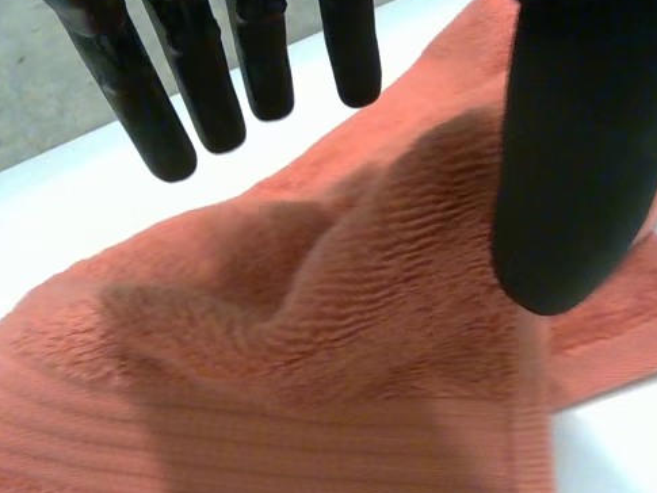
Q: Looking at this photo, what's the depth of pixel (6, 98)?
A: 60.0 centimeters
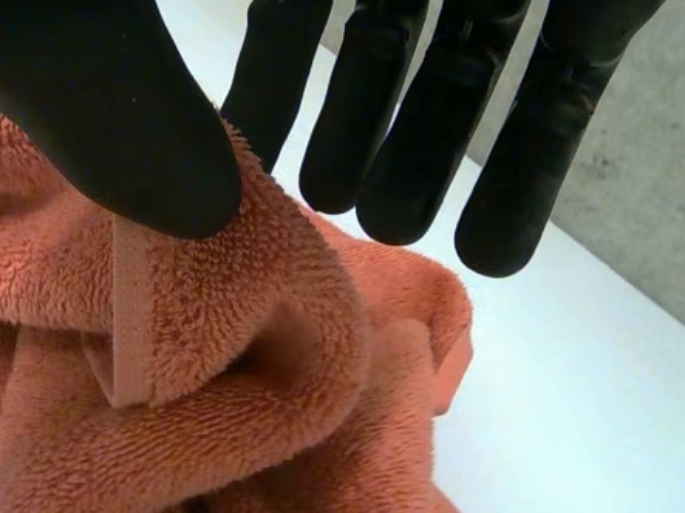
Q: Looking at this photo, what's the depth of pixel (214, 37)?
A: 58.2 centimeters
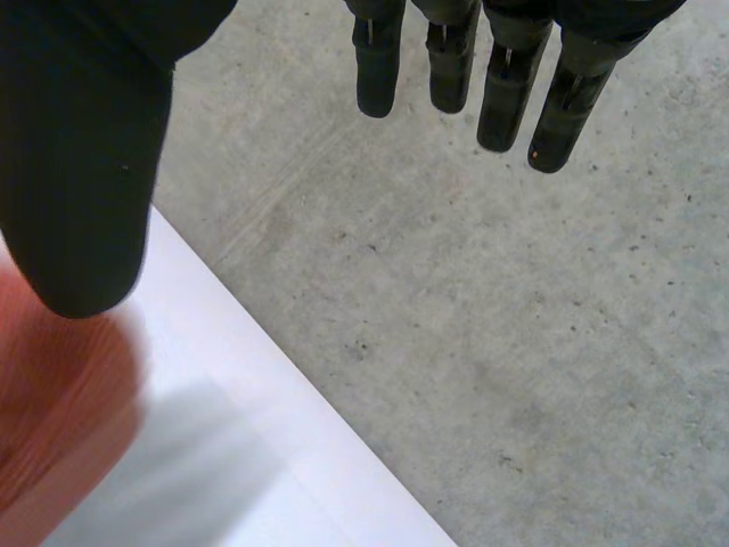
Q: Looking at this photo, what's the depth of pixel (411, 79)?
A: 53.4 centimeters
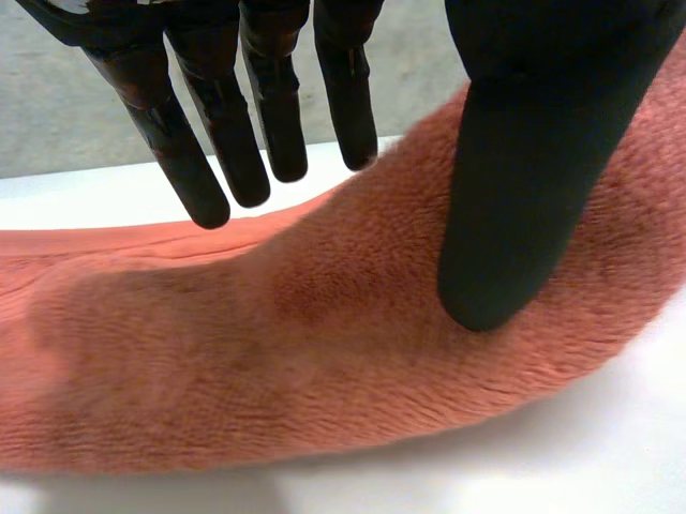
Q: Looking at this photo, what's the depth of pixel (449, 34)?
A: 79.0 centimeters
